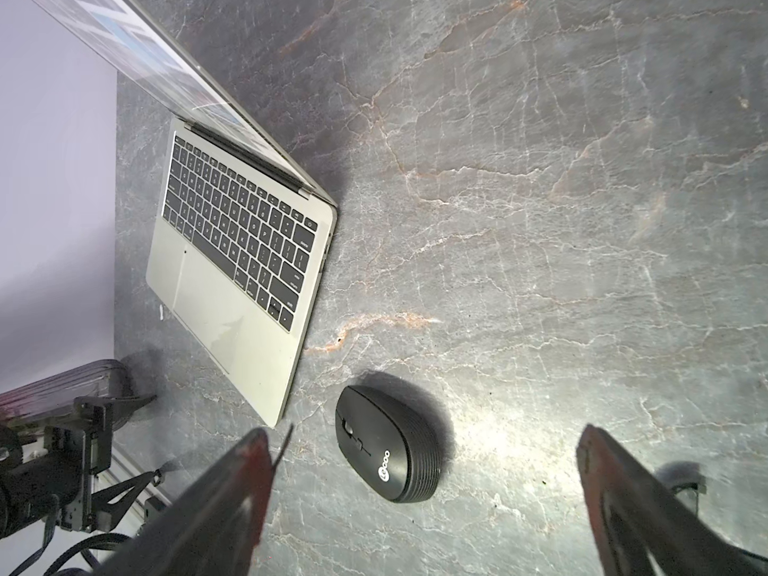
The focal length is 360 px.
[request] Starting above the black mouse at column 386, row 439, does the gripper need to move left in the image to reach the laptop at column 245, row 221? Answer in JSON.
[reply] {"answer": "yes"}
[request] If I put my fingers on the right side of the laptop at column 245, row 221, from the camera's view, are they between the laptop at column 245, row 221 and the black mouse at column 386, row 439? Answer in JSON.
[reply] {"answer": "yes"}
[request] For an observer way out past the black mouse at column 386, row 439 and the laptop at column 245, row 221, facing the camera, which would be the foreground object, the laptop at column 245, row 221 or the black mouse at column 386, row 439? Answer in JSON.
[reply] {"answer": "the laptop"}
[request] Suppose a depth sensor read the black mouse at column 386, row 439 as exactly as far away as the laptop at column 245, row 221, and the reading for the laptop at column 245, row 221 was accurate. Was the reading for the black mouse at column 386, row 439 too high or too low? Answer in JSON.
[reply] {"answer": "too high"}
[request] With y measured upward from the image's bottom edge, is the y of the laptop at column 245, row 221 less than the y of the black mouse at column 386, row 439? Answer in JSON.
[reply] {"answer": "no"}
